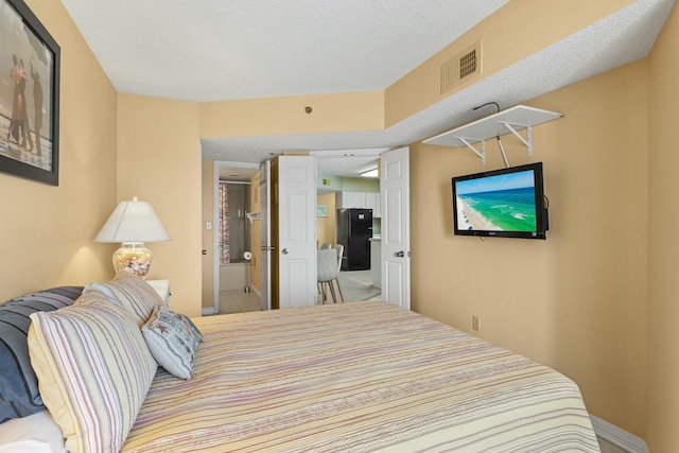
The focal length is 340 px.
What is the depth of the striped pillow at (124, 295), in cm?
145.2
